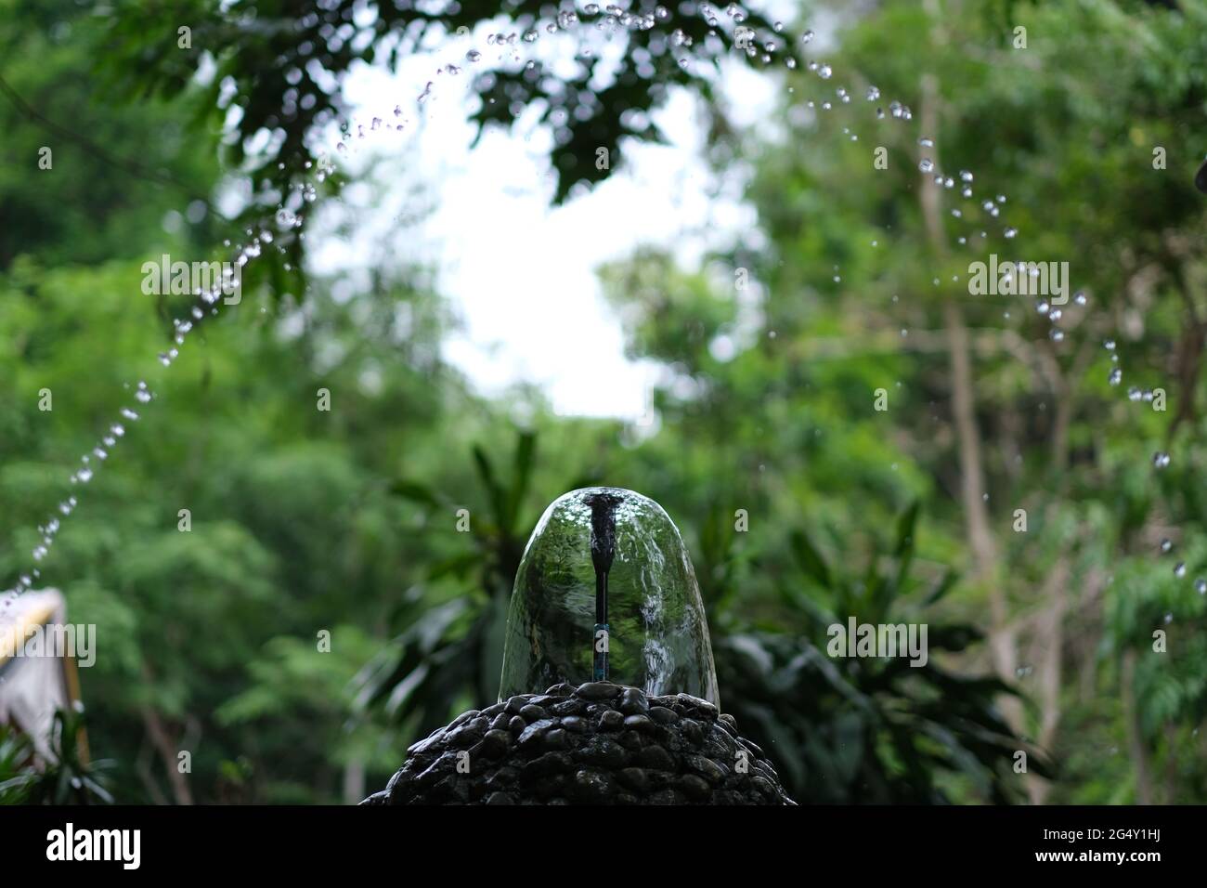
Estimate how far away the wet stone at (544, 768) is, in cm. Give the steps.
Edges: (523, 778), (571, 759)
Actual span ≈ 5.6 cm
Apparent span = √((571 − 523)² + (778 − 759)²) = 52 px
Focal length ≈ 1200 px
Distance from the camera = focal length × actual span ÷ apparent span = 1200 × 5.6 ÷ 52 = 129.2 cm
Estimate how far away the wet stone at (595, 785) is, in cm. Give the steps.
Edges: (571, 788), (614, 788)
Actual span ≈ 4.7 cm
Apparent span = 614 − 571 = 43 px
Distance from the camera = focal length × actual span ÷ apparent span = 1200 × 4.7 ÷ 43 = 131.2 cm
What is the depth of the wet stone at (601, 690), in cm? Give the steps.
Edges: (575, 691), (621, 691)
Actual span ≈ 5.5 cm
Apparent span = 621 − 575 = 46 px
Distance from the camera = focal length × actual span ÷ apparent span = 1200 × 5.5 ÷ 46 = 143.5 cm
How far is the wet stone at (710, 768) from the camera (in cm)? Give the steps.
Edges: (683, 757), (729, 776)
Actual span ≈ 5.5 cm
Apparent span = √((729 − 683)² + (776 − 757)²) = 50 px
Distance from the camera = focal length × actual span ÷ apparent span = 1200 × 5.5 ÷ 50 = 132.0 cm
